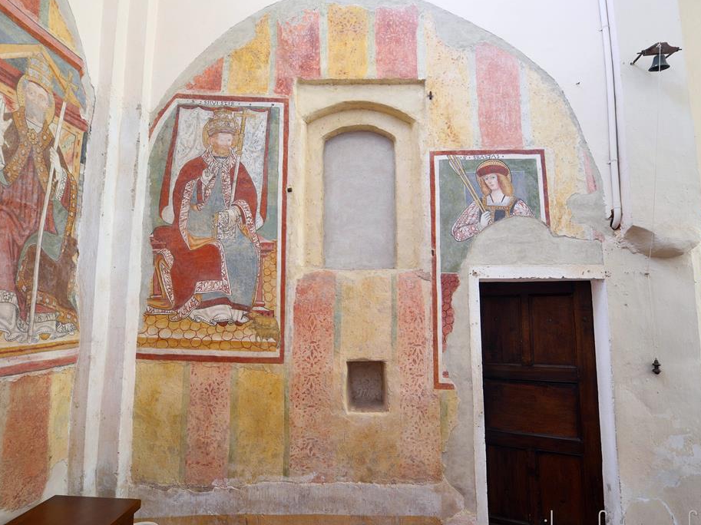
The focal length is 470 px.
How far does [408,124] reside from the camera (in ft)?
13.4

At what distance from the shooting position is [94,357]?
11.4ft

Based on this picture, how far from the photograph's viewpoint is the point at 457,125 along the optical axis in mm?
3891

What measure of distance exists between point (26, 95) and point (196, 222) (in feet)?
4.61

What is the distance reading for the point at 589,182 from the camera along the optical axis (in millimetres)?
3751

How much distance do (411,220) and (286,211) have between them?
1041 mm

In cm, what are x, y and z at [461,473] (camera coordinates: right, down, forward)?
(84, 161, 357)

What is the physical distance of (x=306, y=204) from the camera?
406 cm

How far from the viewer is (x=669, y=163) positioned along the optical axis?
3.62 meters

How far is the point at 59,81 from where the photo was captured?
3.15 metres

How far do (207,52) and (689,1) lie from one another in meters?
5.34

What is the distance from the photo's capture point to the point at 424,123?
12.9 feet

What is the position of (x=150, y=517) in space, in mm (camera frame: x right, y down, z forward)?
(-1535, 1963, 3624)

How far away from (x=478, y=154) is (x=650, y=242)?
1.46 m

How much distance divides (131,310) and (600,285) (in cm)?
371

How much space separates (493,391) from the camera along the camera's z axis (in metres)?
4.00

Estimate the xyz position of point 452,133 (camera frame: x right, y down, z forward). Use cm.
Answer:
(85, -107, 389)

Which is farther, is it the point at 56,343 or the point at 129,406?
the point at 129,406

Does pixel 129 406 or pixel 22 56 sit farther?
pixel 129 406

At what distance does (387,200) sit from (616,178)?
5.99 ft

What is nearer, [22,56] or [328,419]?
[22,56]
